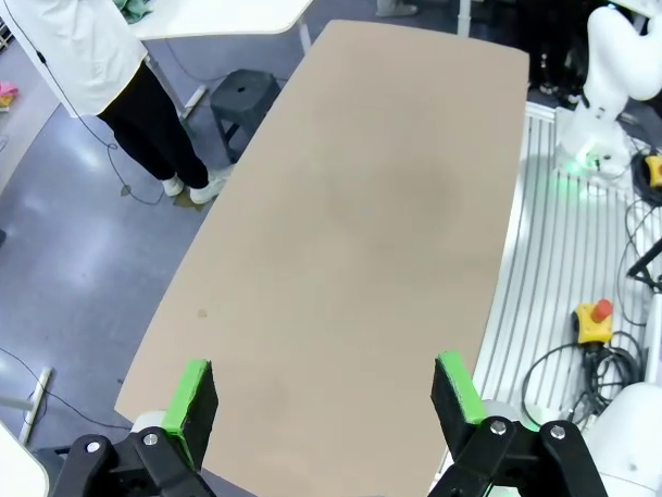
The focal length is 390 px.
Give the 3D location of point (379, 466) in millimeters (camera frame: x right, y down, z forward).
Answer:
(80, 347, 562)

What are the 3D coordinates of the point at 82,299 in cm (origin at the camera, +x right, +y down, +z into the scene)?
(-136.1, 27.3, 185.1)

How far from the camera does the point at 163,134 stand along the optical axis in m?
1.470

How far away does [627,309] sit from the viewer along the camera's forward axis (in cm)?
72.1

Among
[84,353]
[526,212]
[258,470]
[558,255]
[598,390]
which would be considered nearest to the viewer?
[258,470]

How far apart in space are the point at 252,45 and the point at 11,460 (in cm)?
276.1

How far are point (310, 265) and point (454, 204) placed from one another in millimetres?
304

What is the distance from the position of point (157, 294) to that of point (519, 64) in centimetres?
176.6

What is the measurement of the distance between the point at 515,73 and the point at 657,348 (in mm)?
747

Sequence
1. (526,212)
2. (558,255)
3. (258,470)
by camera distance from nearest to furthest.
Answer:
(258,470) → (558,255) → (526,212)

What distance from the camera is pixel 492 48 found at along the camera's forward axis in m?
0.931

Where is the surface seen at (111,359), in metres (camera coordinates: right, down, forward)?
(-1.075, 0.539, 1.675)

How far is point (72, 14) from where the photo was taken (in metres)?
0.898

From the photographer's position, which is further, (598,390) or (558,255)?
(558,255)

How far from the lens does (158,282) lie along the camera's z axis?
5.952 feet

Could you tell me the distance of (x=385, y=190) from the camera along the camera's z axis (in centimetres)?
78.2

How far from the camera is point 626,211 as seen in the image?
0.818 metres

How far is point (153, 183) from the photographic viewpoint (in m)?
2.102

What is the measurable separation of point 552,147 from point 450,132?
353 mm

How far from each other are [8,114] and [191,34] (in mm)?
3569

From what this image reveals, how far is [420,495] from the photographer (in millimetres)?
531

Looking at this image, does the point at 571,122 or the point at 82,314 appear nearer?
the point at 571,122

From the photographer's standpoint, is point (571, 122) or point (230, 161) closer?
point (571, 122)
